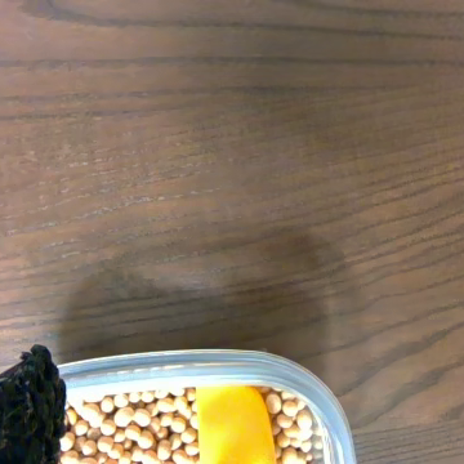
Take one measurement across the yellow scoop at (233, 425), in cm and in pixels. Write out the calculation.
Physical size ~ 3.0 cm
Endpoints: (199, 427), (271, 423)
Size in the image = sqrt((271 - 199)**2 + (427 - 423)**2) = 72 px
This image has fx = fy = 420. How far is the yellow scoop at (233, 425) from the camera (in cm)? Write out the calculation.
Distance = focal length * physical size / size in the image = 420 * 3.0 / 72 = 17.5 cm
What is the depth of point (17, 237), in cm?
22.3
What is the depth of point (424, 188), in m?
0.23
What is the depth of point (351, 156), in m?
0.23
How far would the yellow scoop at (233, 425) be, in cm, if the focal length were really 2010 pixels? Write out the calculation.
Distance = focal length * physical size / size in the image = 2010 * 3.0 / 72 = 83.8 cm
